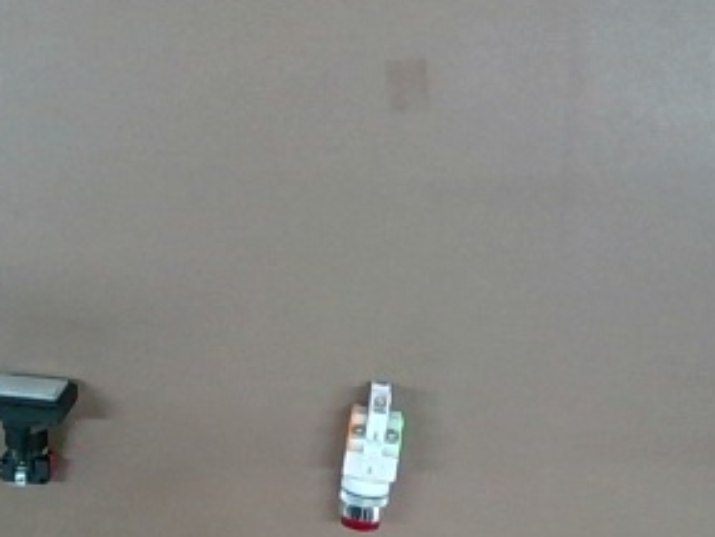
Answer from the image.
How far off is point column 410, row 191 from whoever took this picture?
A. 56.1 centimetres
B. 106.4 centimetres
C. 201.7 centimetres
A
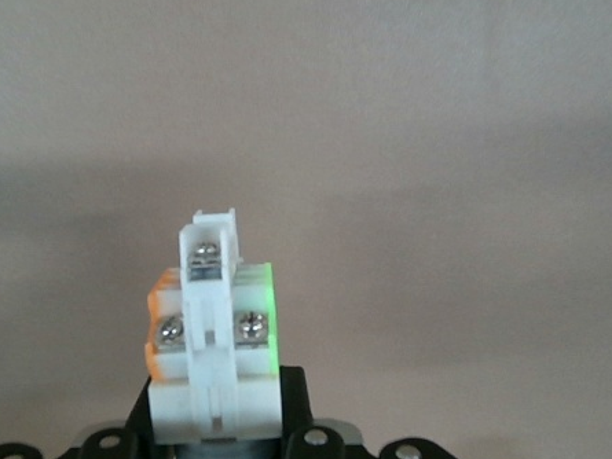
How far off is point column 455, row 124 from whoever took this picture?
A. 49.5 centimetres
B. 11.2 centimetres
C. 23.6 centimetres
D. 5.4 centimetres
C
